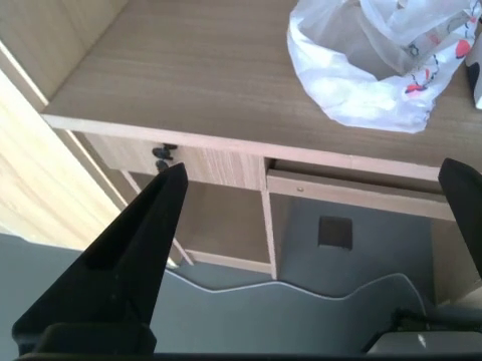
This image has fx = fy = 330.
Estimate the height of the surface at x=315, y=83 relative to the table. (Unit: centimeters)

It's 3.7 cm up.

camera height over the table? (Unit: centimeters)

It's 33.8 cm up.

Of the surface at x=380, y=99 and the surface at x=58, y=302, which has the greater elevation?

It's the surface at x=58, y=302.

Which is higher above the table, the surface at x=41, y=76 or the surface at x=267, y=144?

The surface at x=41, y=76 is higher.

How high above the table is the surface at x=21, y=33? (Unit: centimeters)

It's 8.4 cm up.

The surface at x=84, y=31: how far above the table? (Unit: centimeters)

It's 2.7 cm up.

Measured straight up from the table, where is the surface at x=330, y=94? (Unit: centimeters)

It's 4.0 cm up.

